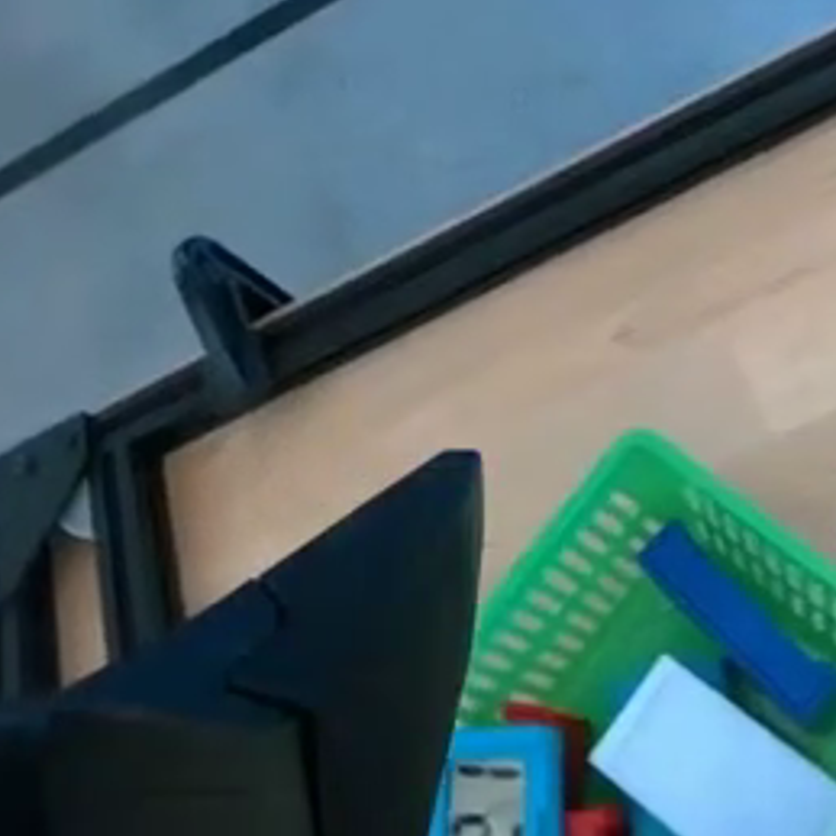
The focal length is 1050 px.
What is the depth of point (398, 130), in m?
1.592
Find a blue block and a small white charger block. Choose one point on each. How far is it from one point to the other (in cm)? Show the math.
Blue block: at (805, 689), depth ≈ 26.5 cm
Small white charger block: at (740, 795), depth ≈ 26.3 cm
Offset across the image ≈ 3.1 cm
Depth offset = 26.5 - 26.3 = 0.2 cm
Distance = √(offset across the image² + depth offset²) = √(3.1² + 0.2²) = 3.1 cm
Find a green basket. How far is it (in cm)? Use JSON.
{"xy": [576, 618], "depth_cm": 30.6}
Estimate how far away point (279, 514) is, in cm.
38.2
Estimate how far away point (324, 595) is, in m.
0.072
